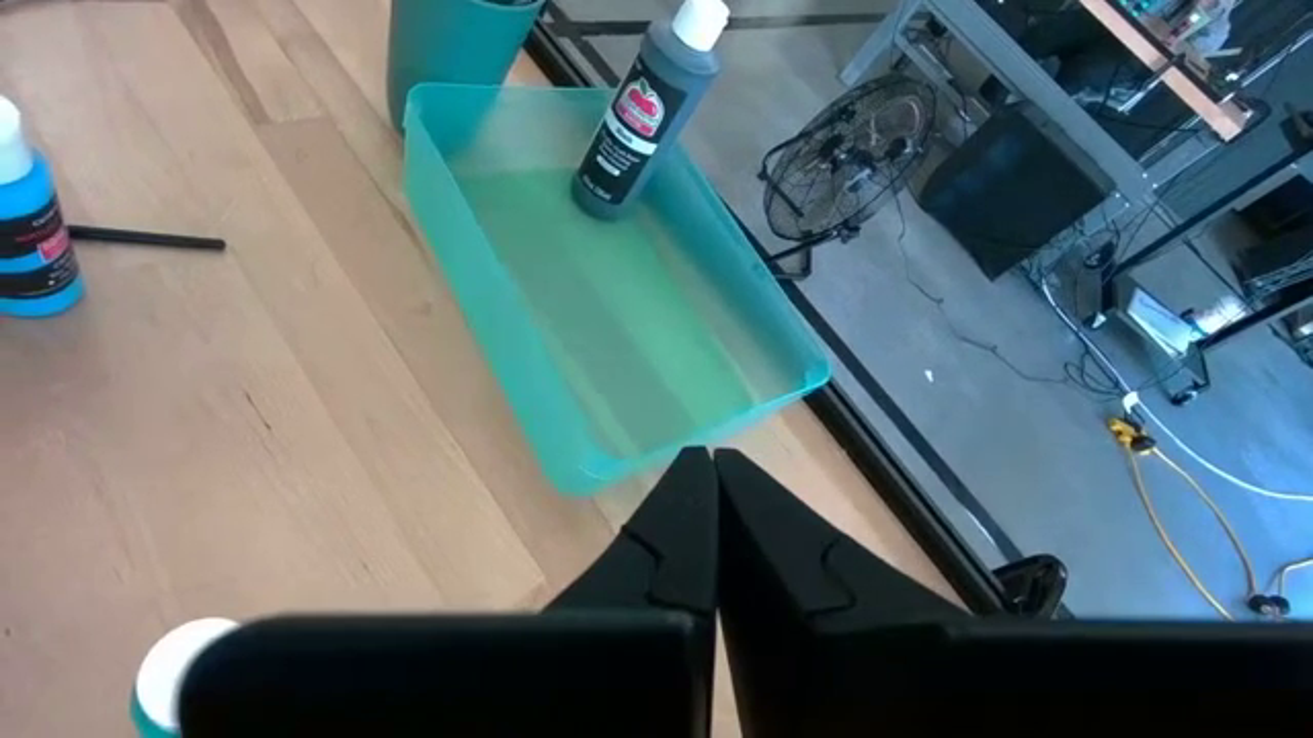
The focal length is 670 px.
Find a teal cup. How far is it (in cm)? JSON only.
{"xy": [454, 37], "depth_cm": 37.1}
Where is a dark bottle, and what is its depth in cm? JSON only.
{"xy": [678, 64], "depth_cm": 39.9}
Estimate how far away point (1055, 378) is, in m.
2.422
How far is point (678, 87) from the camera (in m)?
0.407
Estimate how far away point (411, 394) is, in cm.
35.2
